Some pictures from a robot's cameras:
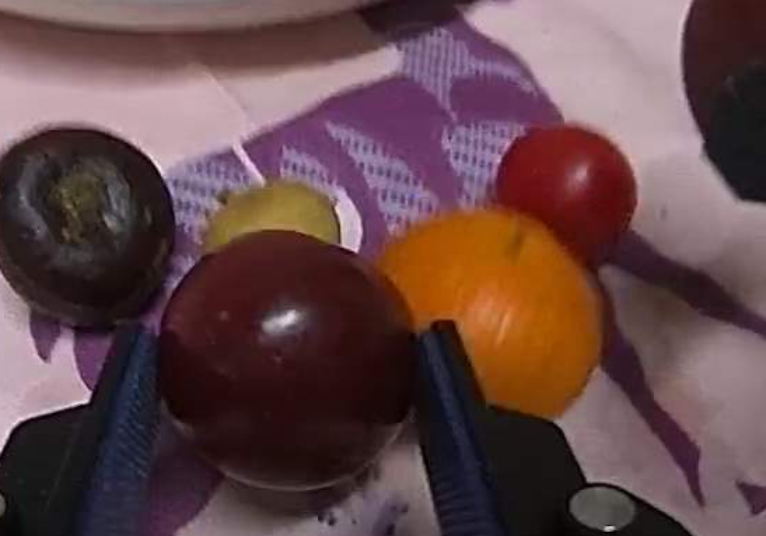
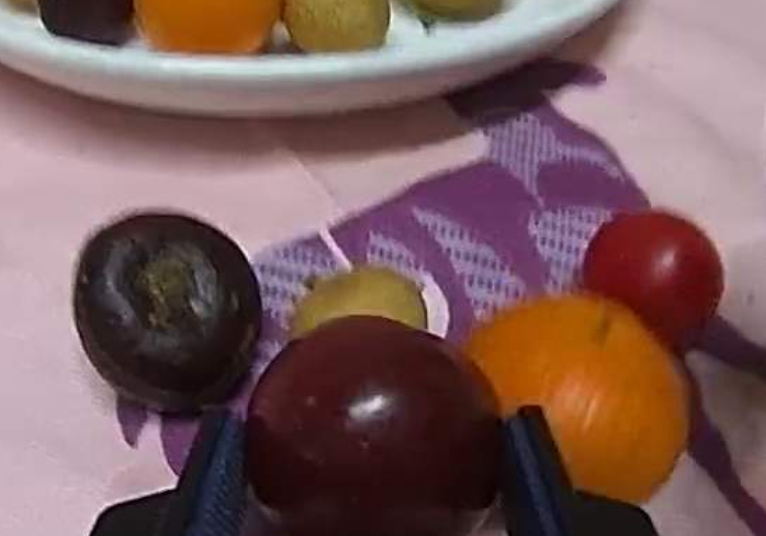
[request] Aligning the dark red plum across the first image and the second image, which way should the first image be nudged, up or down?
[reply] down
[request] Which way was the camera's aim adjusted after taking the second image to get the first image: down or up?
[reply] down
